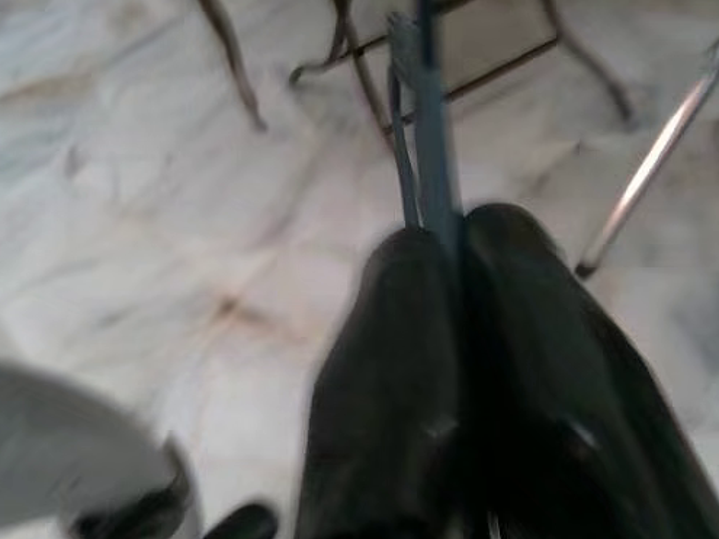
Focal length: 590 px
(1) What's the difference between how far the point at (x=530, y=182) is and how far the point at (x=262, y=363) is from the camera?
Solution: 7.8 inches.
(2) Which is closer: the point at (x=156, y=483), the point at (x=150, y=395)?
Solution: The point at (x=156, y=483).
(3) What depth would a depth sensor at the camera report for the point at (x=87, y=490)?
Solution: 14.5 inches.
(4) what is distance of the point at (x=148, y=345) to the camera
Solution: 38.1 inches.
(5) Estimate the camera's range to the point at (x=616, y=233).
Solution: 34.2 inches.
